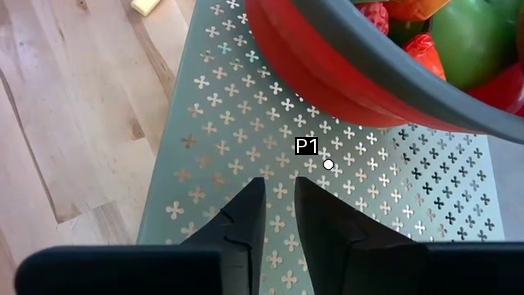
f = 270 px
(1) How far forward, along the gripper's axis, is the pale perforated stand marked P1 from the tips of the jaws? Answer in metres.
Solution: 0.038
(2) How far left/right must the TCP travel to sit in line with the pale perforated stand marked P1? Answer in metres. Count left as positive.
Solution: -0.027
